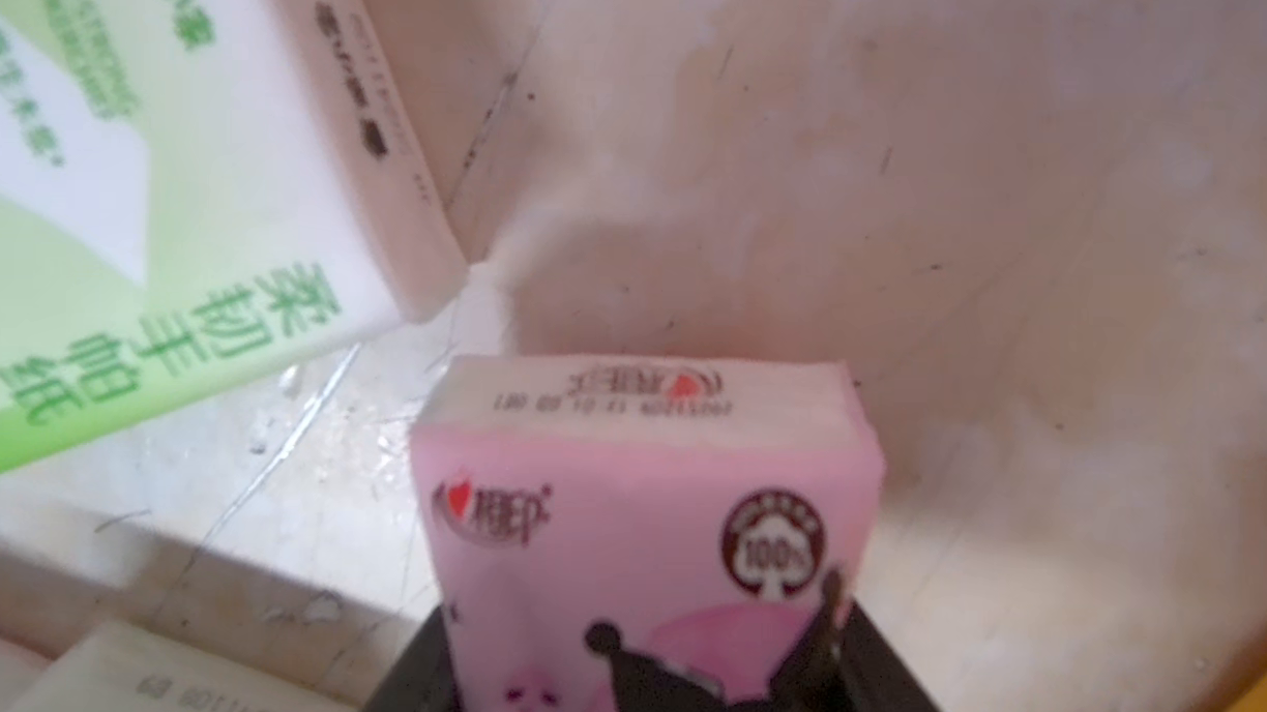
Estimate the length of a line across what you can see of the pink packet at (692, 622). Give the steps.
True span: about 4.0 cm
Edge pixels: (445, 622), (841, 622)
Span in the image = 841 - 445 = 396 px
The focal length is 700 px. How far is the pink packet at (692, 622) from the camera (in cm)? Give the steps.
Distance from the camera = focal length * true span / span in the image = 700 * 4.0 / 396 = 7.1 cm
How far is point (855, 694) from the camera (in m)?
0.074
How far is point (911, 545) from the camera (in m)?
0.114
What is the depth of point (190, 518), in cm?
11.5
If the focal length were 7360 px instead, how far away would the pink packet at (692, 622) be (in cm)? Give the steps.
Distance from the camera = focal length * true span / span in the image = 7360 * 4.0 / 396 = 74.3 cm
